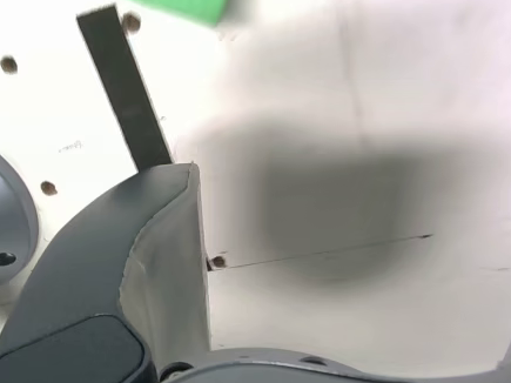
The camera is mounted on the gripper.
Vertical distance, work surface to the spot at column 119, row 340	6.5 inches
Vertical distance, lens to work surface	8.3 inches
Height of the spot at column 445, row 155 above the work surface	0.0 inches
